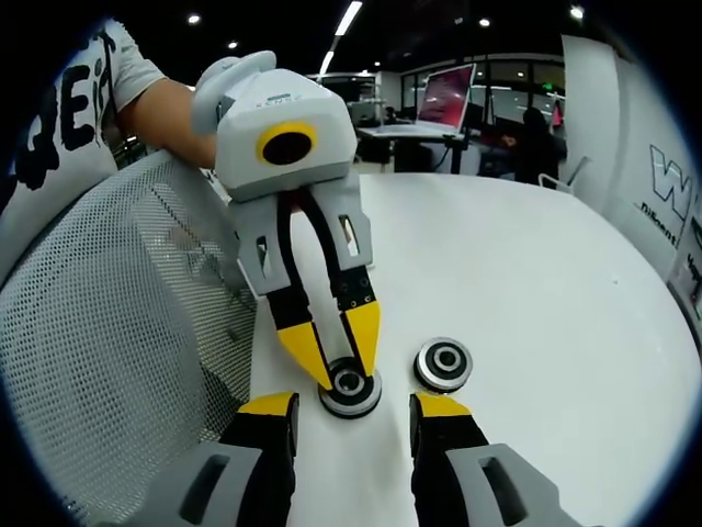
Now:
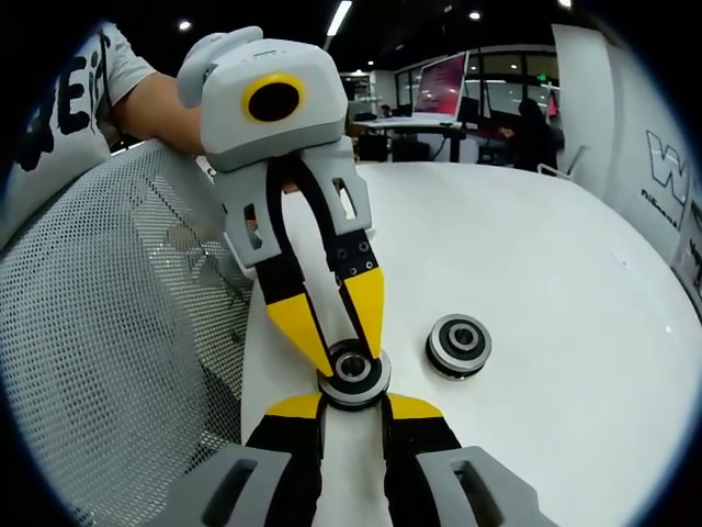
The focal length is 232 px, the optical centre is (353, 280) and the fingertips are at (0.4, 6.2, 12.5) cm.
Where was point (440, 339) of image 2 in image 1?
[426, 360]
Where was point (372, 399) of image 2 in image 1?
[364, 410]
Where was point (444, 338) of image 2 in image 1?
[430, 360]
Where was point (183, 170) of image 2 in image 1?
[190, 182]
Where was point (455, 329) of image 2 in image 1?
[440, 352]
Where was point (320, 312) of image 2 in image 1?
[322, 332]
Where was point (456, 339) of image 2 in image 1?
[440, 361]
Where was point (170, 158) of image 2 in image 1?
[177, 170]
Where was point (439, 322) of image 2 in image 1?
[426, 344]
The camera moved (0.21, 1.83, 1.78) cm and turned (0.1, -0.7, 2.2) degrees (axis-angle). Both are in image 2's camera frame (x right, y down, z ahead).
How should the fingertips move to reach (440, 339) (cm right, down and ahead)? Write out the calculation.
Same point in image 1: (426, 360)
Lens distortion: too large to triangulate
Depth by eye ≈ 13.2 cm
Right of the camera ≈ 5.3 cm
Down from the camera ≈ 3.6 cm
Offset = (right, down, depth) − fingertips = (5.3, 3.6, 13.2) − (0.4, 6.2, 12.5) = (4.9, -2.6, 0.7) cm
Between the fingers? no
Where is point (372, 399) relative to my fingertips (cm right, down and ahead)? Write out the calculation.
Same point in image 1: (364, 410)
Lens distortion: too large to triangulate
Depth by eye ≈ 11.1 cm
Right of the camera ≈ 1.0 cm
Down from the camera ≈ 6.3 cm
Offset = (right, down, depth) − fingertips = (1.0, 6.3, 11.1) − (0.4, 6.2, 12.5) = (0.6, 0.1, -1.4) cm
Between the fingers? yes
